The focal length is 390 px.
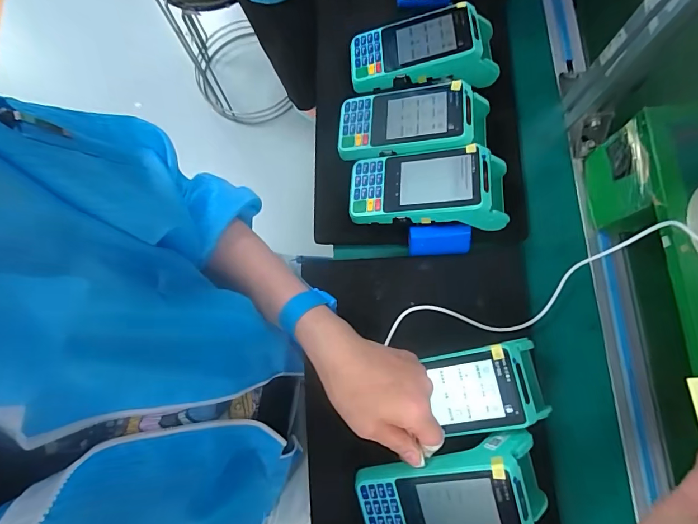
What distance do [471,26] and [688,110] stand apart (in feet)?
0.749

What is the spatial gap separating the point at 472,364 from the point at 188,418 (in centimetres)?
25.8

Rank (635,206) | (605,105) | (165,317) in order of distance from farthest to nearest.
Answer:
(605,105)
(635,206)
(165,317)

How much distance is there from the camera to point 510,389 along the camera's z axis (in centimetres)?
35.6

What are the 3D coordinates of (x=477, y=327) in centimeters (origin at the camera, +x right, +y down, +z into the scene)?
(14.1, 7.1, 42.1)

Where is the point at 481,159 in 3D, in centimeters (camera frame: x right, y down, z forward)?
(13.8, -10.5, 39.8)

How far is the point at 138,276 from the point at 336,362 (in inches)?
6.44

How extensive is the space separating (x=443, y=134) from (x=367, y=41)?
16.1cm

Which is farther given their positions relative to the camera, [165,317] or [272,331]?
[272,331]

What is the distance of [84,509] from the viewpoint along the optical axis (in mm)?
237

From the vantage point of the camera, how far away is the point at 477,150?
0.401 meters

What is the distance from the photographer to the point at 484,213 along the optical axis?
15.44 inches

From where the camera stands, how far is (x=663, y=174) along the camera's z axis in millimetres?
362

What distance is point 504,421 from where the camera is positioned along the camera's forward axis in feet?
1.158

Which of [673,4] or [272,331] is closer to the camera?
[673,4]

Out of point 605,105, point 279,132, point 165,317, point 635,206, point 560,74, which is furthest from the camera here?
point 279,132

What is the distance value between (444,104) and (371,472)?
0.385 meters

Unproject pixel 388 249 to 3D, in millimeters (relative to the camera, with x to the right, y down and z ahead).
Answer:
(47, -15, 457)

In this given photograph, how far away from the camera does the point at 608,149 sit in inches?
16.37

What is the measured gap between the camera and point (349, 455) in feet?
1.376

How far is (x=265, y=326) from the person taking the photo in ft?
1.355

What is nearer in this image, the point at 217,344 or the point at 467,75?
the point at 217,344

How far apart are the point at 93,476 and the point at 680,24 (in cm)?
54.6
